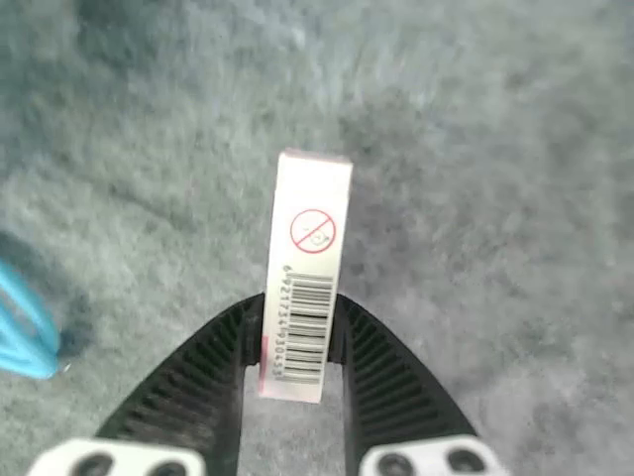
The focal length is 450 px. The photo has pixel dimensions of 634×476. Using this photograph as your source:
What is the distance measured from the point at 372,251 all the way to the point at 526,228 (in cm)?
4.7

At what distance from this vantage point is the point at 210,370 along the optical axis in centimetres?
9.7

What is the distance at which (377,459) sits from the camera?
7.5 centimetres

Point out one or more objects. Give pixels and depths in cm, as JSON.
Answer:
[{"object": "strap", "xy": [39, 359], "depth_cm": 14.6}, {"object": "white eraser", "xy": [310, 248], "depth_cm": 10.8}]

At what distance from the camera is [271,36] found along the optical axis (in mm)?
116

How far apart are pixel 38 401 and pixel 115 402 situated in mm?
29

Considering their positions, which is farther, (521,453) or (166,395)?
(521,453)

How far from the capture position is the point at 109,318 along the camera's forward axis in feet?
0.491

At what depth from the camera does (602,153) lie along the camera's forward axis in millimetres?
127

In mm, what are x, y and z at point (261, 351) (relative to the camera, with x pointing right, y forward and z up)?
(-17, 118, -30)

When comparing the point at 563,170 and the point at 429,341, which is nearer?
the point at 563,170

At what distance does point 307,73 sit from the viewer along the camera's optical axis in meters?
0.119

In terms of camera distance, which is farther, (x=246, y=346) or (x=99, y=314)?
(x=99, y=314)

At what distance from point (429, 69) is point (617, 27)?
0.049 meters

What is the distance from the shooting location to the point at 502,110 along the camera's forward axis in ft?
0.403

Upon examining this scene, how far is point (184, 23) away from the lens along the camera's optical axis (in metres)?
0.115

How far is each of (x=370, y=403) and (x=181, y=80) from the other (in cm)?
9.4

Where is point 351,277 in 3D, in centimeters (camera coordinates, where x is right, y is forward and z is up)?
(0.8, 14.2, -1.2)
